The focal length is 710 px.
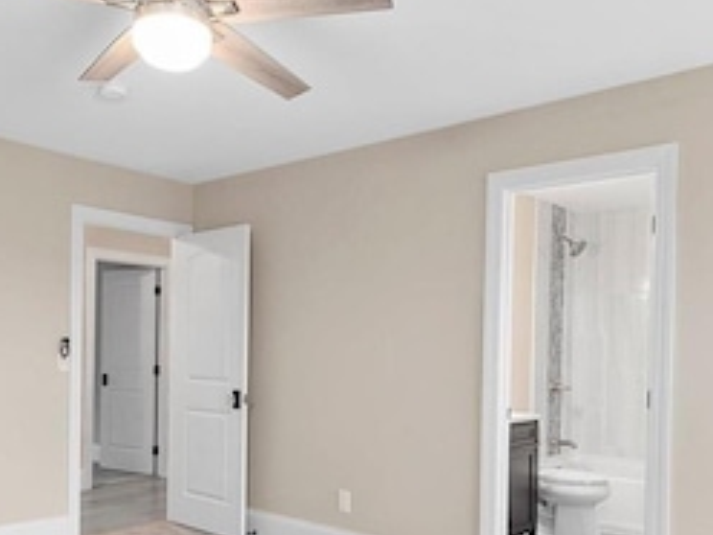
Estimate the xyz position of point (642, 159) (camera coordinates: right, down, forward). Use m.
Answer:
(1.26, -0.44, 3.32)

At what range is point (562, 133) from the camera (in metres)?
3.62

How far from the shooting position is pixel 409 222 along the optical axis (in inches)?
163

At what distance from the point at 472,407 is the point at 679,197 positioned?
140cm

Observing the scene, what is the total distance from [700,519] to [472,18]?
2225 millimetres

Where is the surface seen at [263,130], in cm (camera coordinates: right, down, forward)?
(-54, -72, 415)

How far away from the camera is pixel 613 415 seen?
18.6 feet

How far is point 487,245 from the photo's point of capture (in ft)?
12.5

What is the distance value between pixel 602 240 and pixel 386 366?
2.67 m

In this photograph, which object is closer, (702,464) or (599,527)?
(702,464)

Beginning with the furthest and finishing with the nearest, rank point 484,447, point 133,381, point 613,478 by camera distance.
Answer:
point 133,381 > point 613,478 > point 484,447

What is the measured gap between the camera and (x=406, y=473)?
13.0 ft

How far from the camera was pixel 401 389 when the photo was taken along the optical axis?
13.4 ft

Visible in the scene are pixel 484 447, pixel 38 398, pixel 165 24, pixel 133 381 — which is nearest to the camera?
pixel 165 24

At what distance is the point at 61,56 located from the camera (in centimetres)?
315

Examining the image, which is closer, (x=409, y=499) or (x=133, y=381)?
(x=409, y=499)

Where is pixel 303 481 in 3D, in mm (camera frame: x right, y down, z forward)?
(-349, 1413, 4445)

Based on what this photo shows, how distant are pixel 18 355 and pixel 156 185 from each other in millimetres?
1547

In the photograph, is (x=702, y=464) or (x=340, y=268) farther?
(x=340, y=268)

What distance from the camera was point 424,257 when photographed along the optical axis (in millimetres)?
4056

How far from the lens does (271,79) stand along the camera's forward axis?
260 centimetres

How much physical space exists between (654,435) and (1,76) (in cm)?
338

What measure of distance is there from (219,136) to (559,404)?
11.2 feet
